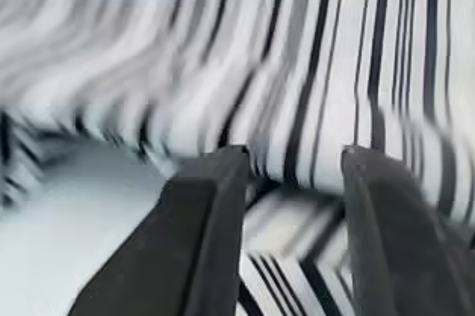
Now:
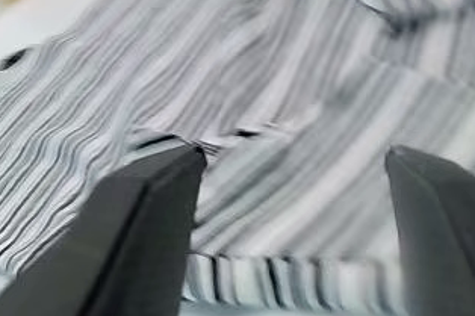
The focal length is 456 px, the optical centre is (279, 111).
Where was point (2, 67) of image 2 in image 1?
out of view
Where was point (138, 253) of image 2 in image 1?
on the gripper
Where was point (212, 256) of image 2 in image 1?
hidden
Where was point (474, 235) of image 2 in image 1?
on the gripper
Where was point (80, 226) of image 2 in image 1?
on the gripper
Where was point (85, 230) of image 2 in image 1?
on the gripper
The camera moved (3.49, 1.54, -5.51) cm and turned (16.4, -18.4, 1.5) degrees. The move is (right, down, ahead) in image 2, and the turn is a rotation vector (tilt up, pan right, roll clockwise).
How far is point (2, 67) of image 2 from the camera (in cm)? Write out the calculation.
In image 1: out of view, so can't triangulate
Depth: about 36.9 cm
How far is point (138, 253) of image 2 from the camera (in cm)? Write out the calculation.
In image 1: it moves with the camera, so can't triangulate
Depth: about 6.7 cm
